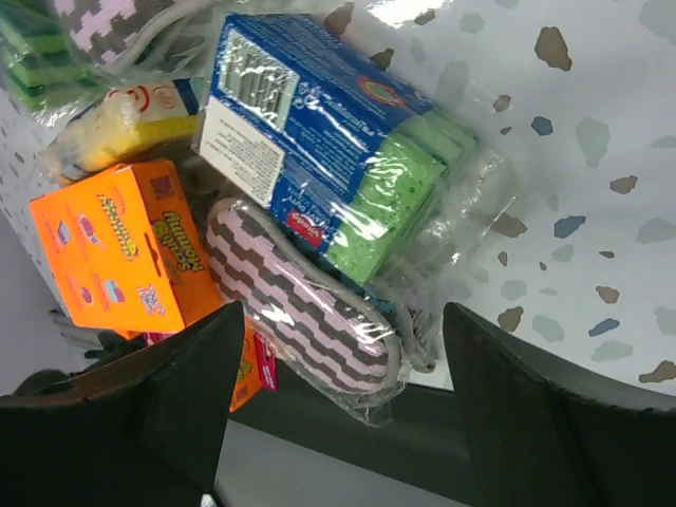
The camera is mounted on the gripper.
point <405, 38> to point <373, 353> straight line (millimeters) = 164
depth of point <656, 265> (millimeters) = 185
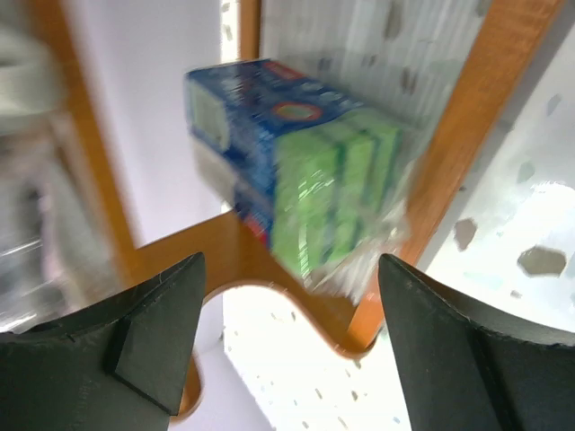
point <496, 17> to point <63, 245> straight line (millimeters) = 175
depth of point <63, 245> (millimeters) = 130
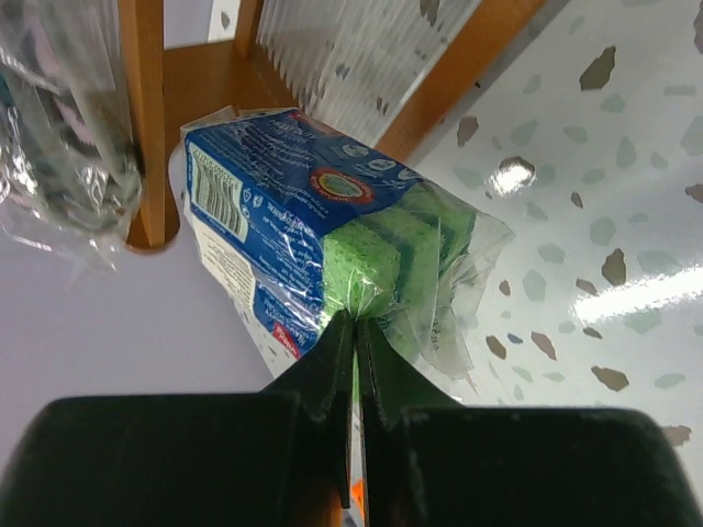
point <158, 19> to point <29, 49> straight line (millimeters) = 62
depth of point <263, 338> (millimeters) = 777
